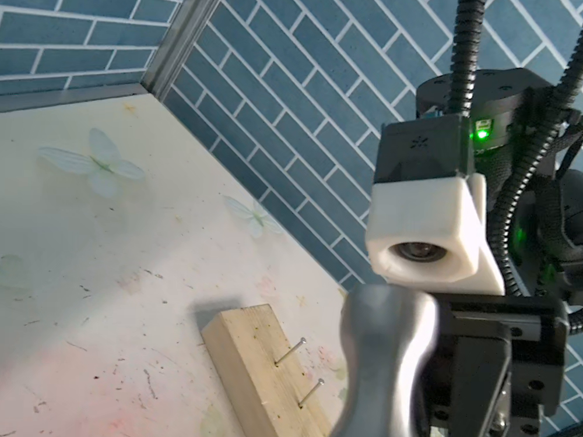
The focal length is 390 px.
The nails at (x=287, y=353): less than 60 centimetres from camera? yep
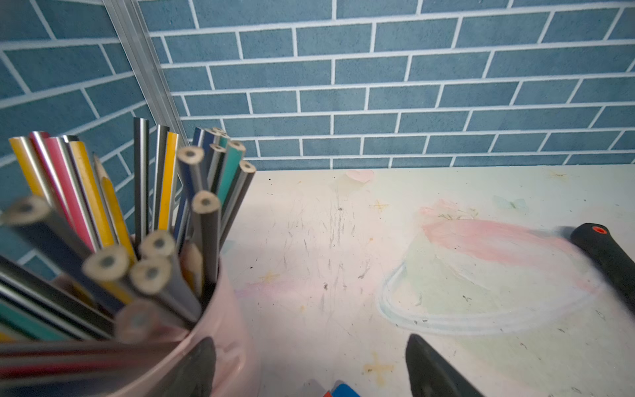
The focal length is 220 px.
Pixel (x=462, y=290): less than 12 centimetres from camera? nope
